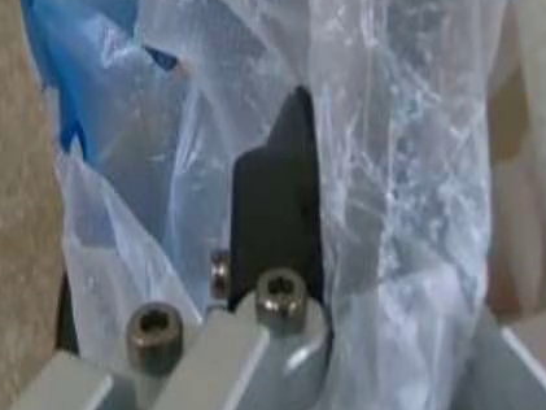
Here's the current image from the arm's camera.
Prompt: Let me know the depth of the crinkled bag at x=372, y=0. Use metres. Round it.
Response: 0.10

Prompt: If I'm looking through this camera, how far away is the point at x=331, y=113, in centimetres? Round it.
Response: 10

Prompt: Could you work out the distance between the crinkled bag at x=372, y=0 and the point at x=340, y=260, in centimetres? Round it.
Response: 3

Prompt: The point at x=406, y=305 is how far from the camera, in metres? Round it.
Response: 0.10

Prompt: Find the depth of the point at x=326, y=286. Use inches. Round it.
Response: 4

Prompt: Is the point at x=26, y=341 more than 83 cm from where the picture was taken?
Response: no

